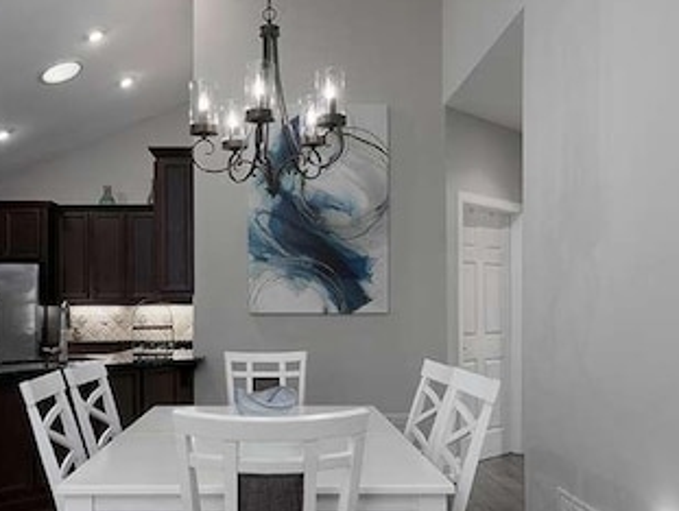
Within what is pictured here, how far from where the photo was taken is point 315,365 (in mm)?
5044

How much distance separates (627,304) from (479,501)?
2474 millimetres

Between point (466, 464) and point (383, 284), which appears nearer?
point (466, 464)

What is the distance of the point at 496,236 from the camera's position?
20.3 ft

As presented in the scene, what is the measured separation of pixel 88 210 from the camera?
25.4 feet

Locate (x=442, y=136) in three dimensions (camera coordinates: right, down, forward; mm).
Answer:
(691, -813, 5262)

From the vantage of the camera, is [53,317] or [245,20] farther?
[53,317]

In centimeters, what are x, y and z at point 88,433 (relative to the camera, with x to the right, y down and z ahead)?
(-96, 68, 267)

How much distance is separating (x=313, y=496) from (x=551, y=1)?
262 cm

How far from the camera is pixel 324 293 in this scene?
5048 millimetres

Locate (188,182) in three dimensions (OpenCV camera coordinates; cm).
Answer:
(-119, -56, 566)

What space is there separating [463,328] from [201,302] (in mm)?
2009

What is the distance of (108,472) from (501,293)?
183 inches

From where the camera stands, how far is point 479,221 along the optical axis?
5983 mm

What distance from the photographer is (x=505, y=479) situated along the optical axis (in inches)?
209

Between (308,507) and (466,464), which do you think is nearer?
(308,507)

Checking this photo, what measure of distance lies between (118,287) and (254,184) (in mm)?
3303

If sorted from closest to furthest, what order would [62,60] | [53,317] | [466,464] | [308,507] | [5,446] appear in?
1. [308,507]
2. [466,464]
3. [5,446]
4. [62,60]
5. [53,317]

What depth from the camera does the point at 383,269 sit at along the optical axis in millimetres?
5084

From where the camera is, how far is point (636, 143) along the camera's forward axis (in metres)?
2.67

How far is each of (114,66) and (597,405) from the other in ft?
17.5

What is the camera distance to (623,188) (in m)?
2.74

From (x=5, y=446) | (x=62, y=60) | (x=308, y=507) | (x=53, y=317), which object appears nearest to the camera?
(x=308, y=507)
